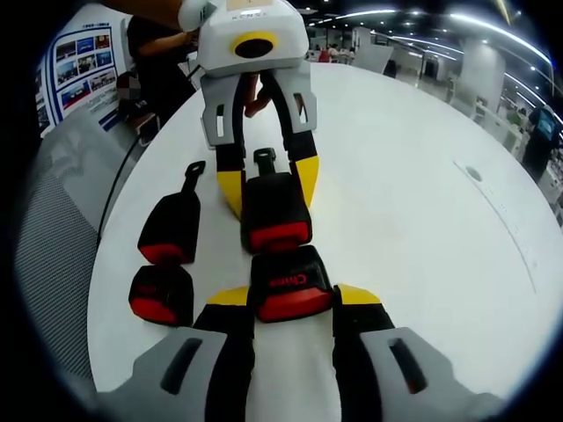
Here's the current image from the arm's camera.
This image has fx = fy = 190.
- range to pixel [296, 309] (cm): 10.1
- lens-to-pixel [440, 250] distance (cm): 13.0
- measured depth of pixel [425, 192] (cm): 17.9
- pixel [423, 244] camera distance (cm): 13.7
